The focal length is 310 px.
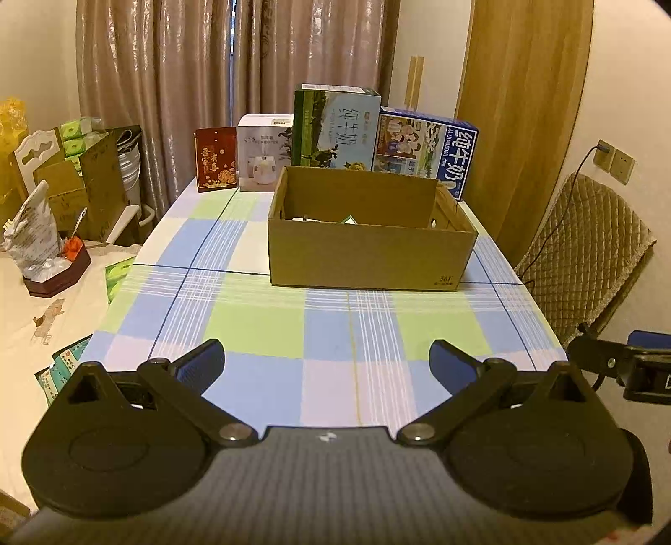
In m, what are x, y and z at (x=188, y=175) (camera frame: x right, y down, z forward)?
(-0.824, -0.538, 1.672)

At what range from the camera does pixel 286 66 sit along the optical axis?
4.499 feet

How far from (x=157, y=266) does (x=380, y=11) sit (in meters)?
1.546

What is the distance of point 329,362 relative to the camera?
1.366ft

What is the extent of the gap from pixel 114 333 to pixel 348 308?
0.384 metres

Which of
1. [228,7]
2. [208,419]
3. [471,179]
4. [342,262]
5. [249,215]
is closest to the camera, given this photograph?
[208,419]

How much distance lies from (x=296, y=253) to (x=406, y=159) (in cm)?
48.2

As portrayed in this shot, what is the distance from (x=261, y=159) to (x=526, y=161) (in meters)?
0.872

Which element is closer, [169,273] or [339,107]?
[169,273]

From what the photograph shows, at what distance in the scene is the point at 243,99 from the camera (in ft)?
4.658

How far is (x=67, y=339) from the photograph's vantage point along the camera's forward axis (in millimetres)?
640

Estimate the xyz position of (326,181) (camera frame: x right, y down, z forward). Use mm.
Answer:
(-2, -174, 631)

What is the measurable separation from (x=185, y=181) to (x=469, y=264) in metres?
1.637

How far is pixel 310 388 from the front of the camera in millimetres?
379

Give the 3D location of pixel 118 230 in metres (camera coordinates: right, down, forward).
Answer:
(-0.948, -0.161, 1.188)

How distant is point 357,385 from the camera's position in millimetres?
389

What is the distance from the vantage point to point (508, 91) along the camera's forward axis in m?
0.730

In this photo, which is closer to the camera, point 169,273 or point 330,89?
point 169,273

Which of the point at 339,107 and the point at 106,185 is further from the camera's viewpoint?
the point at 106,185

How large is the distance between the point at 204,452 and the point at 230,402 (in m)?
0.340

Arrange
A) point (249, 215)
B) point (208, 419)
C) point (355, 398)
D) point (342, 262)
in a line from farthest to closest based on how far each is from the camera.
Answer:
point (249, 215)
point (342, 262)
point (355, 398)
point (208, 419)

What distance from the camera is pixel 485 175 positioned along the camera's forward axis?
0.911 metres

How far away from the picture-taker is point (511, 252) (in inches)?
44.50
